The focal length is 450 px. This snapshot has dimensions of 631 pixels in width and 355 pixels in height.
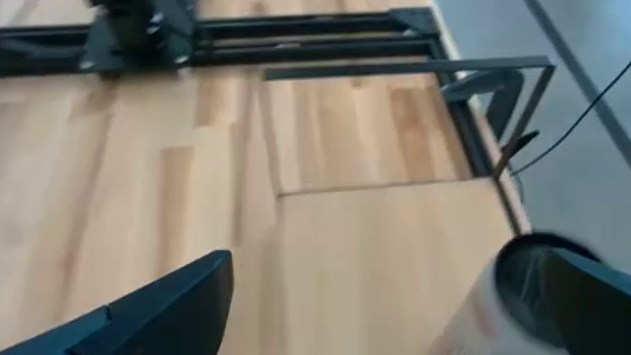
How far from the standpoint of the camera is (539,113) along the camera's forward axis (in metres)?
1.705

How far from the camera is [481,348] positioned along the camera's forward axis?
19.7 centimetres

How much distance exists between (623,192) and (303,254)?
1.540m

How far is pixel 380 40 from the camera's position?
1.924ft

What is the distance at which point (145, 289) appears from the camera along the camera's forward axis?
8.4cm

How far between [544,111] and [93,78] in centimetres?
164.6

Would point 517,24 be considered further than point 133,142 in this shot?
Yes

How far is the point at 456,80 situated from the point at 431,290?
267 mm

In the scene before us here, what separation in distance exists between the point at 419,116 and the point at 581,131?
144.0cm

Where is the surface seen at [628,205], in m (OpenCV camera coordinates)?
(1.065, 0.093, 1.433)

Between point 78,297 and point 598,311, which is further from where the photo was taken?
point 78,297

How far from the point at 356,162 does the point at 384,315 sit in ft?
0.626

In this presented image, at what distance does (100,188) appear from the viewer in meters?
0.465

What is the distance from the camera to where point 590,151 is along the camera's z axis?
5.189ft

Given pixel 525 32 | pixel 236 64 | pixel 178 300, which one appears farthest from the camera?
pixel 525 32

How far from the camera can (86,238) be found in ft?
1.409

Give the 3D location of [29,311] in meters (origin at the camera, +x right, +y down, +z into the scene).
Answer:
(-0.237, 0.112, 0.388)

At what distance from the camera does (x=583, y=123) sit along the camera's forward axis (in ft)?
5.482

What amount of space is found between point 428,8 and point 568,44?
172.2 cm

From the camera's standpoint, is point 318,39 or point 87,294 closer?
point 87,294

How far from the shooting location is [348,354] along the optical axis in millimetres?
316

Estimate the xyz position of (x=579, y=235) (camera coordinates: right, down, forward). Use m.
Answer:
(0.846, 0.185, 1.365)

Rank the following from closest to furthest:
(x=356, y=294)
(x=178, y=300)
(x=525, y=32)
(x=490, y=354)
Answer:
(x=178, y=300), (x=490, y=354), (x=356, y=294), (x=525, y=32)
